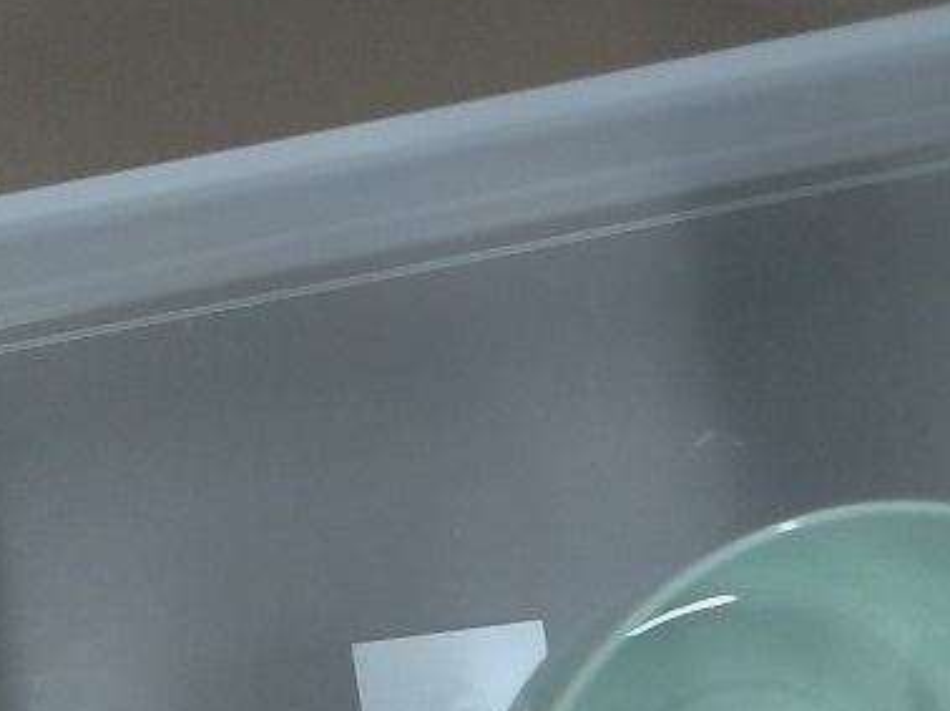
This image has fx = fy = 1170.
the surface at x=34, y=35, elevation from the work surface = 0.0 cm.
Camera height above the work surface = 27.7 cm.
